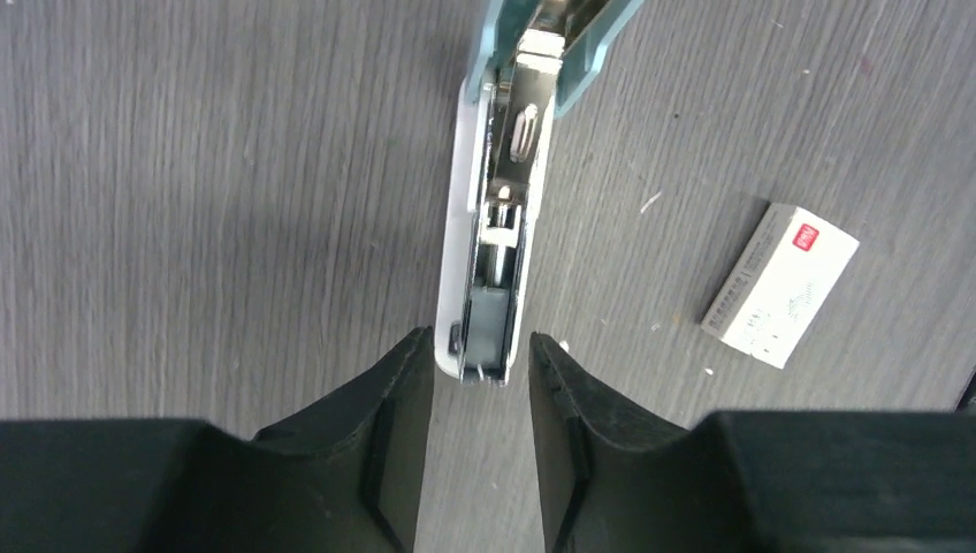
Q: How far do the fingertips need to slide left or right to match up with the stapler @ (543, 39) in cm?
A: 1.5 cm right
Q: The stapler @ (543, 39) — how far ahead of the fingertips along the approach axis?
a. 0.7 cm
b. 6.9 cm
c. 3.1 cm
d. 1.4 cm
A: c. 3.1 cm
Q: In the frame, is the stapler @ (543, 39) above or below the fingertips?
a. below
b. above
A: b. above
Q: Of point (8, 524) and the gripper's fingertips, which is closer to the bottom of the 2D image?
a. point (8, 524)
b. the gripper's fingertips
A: a. point (8, 524)
